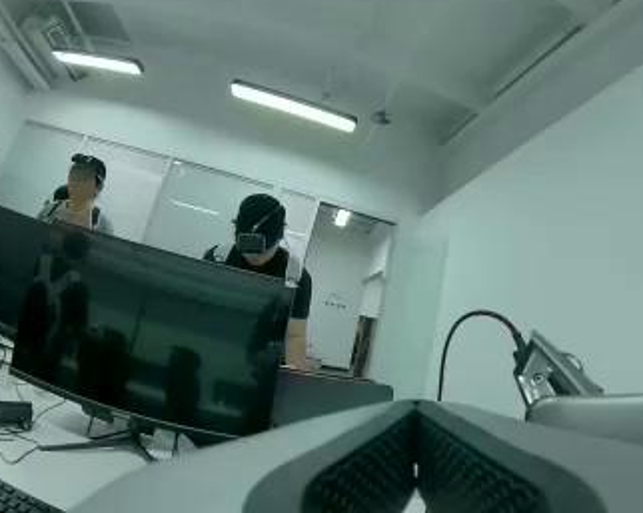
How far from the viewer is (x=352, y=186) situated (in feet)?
10.425

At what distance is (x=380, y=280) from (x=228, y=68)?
293.3cm

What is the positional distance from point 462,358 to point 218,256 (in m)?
1.556

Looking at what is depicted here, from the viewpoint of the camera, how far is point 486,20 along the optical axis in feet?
5.634

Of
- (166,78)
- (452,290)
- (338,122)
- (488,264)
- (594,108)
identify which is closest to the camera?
(594,108)

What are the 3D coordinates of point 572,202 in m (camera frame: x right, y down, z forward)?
(1.192, -0.275, 1.111)

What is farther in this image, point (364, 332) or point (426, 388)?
point (364, 332)

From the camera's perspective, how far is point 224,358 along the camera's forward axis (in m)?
0.632

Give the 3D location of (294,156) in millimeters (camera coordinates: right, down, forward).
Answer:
(-307, -1036, 3160)

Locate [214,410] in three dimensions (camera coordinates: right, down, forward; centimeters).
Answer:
(-23.1, 30.9, 60.1)

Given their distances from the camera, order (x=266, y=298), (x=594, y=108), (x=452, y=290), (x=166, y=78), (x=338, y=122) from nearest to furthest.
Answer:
(x=266, y=298), (x=594, y=108), (x=452, y=290), (x=338, y=122), (x=166, y=78)

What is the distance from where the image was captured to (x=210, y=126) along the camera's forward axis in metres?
3.119

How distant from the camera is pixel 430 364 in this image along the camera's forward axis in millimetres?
2155

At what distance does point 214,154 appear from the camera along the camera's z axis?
3089mm

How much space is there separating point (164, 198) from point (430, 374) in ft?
9.575

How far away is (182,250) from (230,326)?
258.4 centimetres

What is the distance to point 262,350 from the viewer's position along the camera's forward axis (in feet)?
2.124

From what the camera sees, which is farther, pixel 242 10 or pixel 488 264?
pixel 242 10

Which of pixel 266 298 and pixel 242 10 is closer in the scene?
pixel 266 298

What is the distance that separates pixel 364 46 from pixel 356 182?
4.431 feet

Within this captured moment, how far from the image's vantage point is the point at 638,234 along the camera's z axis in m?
0.738

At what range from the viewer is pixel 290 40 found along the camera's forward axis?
8.649 feet

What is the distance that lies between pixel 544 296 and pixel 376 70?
8.465 feet
